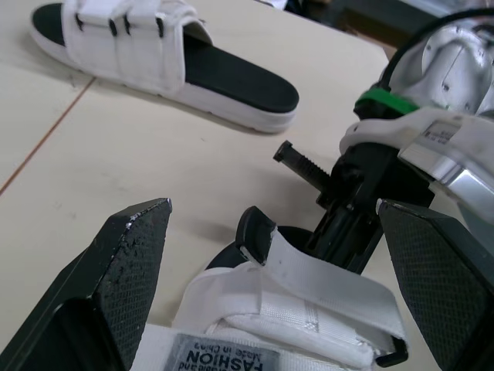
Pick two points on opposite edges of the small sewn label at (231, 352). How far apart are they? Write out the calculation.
Physical size ≈ 3.9 cm
Edges: (170, 352), (277, 352)
Size in pixels = 277 - 170 = 107 px
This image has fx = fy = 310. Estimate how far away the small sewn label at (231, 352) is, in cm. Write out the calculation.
Depth = focal length · physical size / size in pixels = 310 · 3.9 / 107 = 11.3 cm
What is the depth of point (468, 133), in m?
0.113
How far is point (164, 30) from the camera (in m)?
0.243
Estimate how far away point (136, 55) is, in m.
0.252
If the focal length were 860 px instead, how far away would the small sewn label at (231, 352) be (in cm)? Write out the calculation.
Depth = focal length · physical size / size in pixels = 860 · 3.9 / 107 = 31.3 cm
